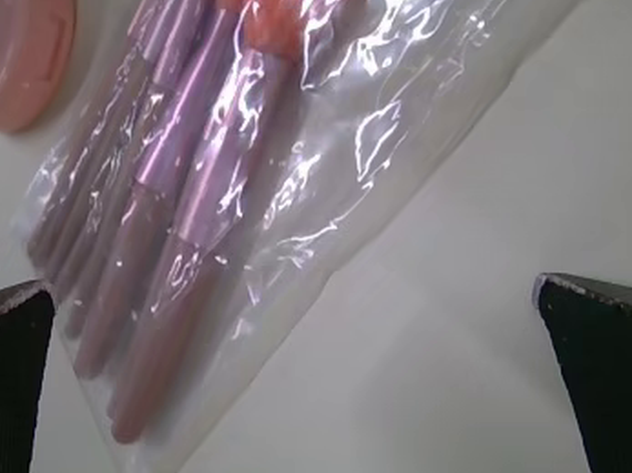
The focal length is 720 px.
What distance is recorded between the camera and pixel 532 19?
0.108m

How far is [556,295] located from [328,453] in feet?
0.157

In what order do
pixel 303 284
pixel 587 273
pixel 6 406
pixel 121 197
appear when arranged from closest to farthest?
1. pixel 6 406
2. pixel 587 273
3. pixel 303 284
4. pixel 121 197

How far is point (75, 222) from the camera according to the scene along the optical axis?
17.0cm

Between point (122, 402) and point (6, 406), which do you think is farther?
point (122, 402)

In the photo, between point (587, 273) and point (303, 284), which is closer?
point (587, 273)

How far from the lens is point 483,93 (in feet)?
0.366

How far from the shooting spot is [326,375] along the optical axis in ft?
0.408

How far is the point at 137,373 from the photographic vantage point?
15.0 cm

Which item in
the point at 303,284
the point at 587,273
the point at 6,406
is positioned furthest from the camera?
the point at 303,284

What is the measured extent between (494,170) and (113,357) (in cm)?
9.3

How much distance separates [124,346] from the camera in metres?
0.154

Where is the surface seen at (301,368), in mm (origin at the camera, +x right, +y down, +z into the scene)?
(-3, 23, 128)

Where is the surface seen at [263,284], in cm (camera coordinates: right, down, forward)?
(-1.0, 0.9, 13.4)

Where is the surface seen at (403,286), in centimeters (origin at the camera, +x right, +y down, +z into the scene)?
(1.4, 0.8, 11.7)

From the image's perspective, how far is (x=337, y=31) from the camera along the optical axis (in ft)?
0.417

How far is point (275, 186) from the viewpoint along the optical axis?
133 millimetres

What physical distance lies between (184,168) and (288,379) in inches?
1.95

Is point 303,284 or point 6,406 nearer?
point 6,406

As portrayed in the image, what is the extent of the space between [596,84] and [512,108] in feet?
0.038

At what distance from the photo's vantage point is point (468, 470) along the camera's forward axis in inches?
4.22

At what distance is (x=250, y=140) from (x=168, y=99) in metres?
0.027
